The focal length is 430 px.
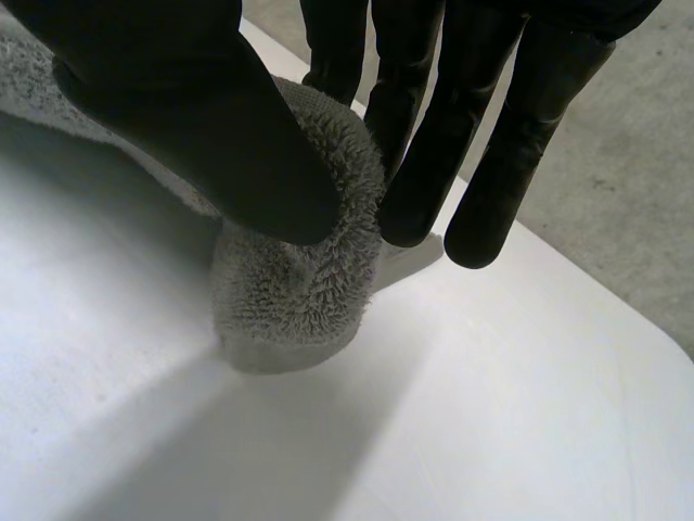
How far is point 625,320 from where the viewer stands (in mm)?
549

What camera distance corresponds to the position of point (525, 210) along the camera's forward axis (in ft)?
2.096

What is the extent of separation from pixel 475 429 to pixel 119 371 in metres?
0.199

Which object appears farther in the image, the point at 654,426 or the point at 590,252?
the point at 590,252

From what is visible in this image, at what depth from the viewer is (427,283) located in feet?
1.162

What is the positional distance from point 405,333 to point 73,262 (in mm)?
200

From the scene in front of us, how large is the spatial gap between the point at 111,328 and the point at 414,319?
197 millimetres

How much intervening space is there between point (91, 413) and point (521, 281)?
419 millimetres

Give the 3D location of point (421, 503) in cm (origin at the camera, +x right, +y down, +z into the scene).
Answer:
(3.7, 11.6, 20.1)

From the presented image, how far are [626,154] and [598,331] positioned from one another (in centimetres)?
25.2

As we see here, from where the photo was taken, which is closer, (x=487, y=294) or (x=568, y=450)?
(x=568, y=450)

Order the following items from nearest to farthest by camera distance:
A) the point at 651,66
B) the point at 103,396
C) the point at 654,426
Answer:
the point at 103,396
the point at 654,426
the point at 651,66

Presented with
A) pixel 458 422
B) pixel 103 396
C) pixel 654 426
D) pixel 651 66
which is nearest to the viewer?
pixel 103 396

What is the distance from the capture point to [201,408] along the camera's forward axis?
184 millimetres

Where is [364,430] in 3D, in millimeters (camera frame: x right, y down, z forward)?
(11, 89, 218)

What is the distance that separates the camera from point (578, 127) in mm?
576

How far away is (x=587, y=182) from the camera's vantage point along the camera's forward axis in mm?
591

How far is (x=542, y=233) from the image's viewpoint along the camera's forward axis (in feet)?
2.087

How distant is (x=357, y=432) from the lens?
0.214 m

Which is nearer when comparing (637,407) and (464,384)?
(464,384)

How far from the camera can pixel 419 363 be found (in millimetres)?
278

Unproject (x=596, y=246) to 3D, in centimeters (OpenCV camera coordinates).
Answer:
(36.3, -1.4, 60.8)

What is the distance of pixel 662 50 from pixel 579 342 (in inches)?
14.87
